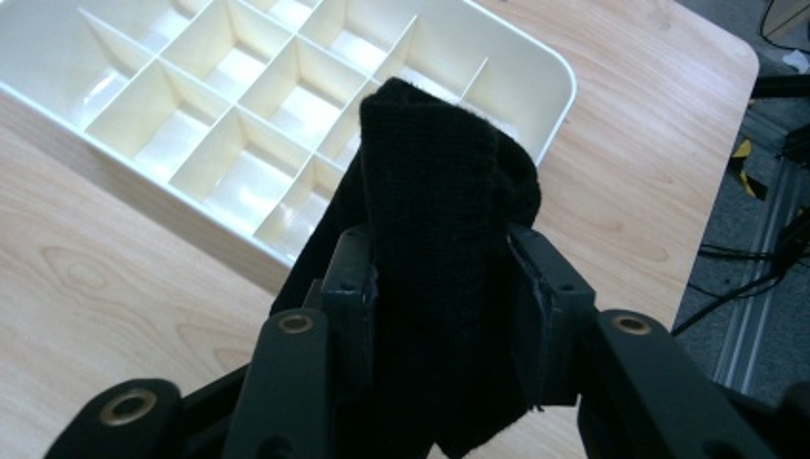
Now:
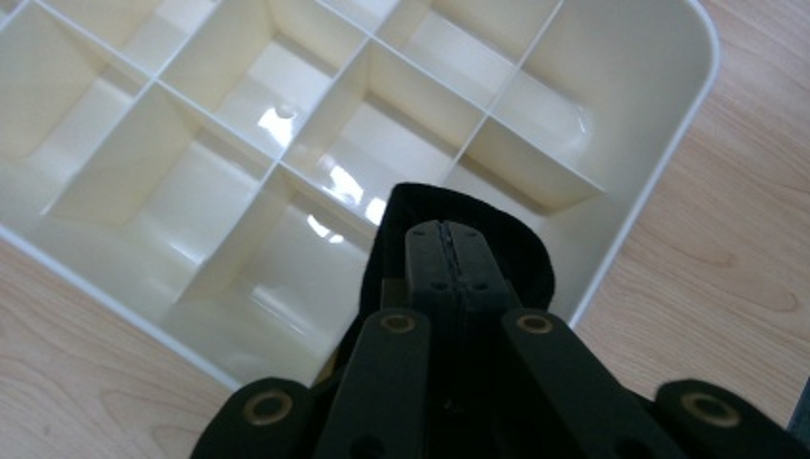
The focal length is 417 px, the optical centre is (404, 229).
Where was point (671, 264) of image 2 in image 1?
[579, 230]
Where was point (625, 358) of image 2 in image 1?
hidden
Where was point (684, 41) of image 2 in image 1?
[557, 78]
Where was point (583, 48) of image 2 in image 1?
[504, 86]
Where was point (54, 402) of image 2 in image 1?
[142, 333]
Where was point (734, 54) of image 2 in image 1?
[610, 93]
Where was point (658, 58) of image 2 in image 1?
[546, 89]
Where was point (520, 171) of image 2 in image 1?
hidden
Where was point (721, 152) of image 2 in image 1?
[607, 155]
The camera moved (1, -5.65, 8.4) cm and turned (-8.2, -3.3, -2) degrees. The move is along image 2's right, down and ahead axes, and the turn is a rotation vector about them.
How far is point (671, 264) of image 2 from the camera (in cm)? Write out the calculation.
In image 1: (579, 230)
Lens distortion: small
With the camera's turn undone = (579, 230) rotated by (8.2, 3.3, 2) degrees = (611, 176)
Shift in y = 176 - 264 = -88 px
Pixels from centre = 176 - 229 = -53 px
Depth = (focal length * move down - pixels from centre * move ahead) / shift = (417 * (-5.65) - (-53) * 8.4) / (-88) = (-2356.05 - (-445.2)) / (-88) = -1910.85 / (-88) = 21.7 cm
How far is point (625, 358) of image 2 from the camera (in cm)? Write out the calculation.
In image 1: hidden, so can't triangulate
Depth by eye ≈ 20.8 cm
